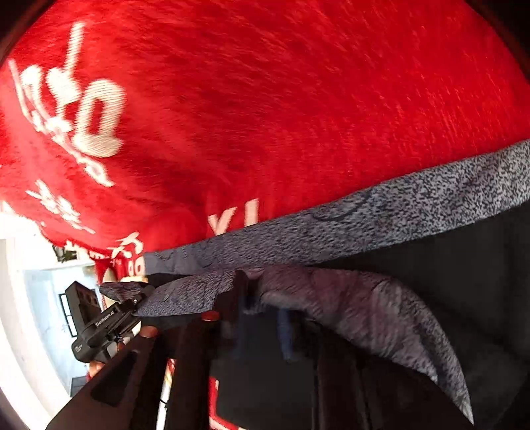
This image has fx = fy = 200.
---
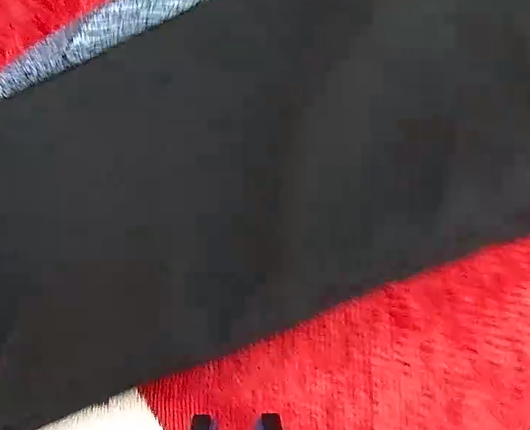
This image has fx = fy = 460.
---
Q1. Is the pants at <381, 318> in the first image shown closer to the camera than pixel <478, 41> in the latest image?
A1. yes

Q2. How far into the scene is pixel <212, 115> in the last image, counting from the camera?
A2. 18.7 centimetres

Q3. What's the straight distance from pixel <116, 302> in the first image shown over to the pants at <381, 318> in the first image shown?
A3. 32.6 centimetres

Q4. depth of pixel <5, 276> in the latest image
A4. 20.4 centimetres

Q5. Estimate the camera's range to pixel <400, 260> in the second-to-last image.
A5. 10.8 centimetres

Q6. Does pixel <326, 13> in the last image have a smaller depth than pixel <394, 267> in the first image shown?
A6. no

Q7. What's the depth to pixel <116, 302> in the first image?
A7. 23.3 centimetres

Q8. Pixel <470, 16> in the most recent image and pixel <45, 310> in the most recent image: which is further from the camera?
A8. pixel <45, 310> in the most recent image

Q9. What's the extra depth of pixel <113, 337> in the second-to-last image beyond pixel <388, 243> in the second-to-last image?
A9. 9.7 centimetres

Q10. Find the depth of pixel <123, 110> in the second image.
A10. 20.4 centimetres

